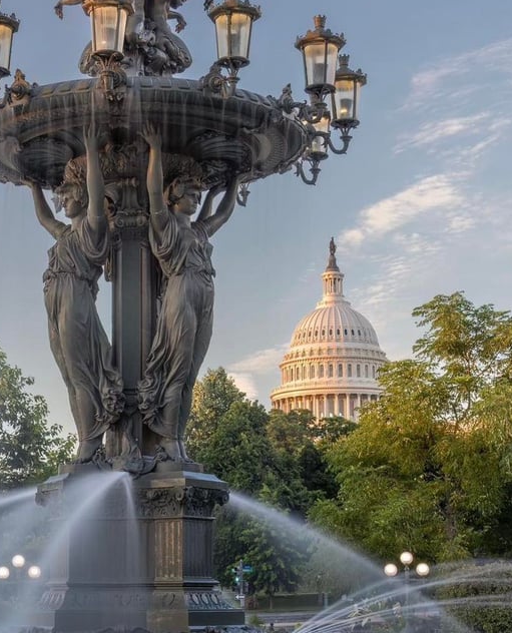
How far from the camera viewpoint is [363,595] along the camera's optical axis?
43.0 m

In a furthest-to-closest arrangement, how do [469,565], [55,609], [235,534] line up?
[235,534] → [469,565] → [55,609]

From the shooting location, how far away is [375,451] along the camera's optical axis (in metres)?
42.9

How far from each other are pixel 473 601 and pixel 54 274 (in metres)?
18.4

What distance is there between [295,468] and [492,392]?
37.1m

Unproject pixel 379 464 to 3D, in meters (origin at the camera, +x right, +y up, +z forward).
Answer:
(4.36, -5.23, 43.76)

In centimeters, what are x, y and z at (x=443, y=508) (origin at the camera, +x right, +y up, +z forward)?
(627, -642, 4152)

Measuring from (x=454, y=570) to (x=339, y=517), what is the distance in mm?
9610

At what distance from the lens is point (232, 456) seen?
232 feet

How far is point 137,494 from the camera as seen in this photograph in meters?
11.1

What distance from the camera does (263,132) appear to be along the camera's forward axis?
1207 cm

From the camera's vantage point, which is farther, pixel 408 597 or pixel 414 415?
pixel 414 415

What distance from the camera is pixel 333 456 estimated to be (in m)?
47.3

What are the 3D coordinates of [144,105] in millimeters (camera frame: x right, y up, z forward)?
(-1034, 1962, 11284)

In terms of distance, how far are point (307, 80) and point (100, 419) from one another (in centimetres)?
377

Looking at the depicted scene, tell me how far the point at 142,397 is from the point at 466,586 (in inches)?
771

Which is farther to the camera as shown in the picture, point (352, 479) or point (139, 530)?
point (352, 479)

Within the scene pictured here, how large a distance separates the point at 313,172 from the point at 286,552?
46.0 metres

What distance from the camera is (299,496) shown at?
7192 centimetres

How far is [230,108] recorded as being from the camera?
37.4ft

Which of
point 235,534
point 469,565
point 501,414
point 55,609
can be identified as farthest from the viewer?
point 235,534

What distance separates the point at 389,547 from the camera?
4013 cm

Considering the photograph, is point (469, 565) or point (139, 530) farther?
point (469, 565)
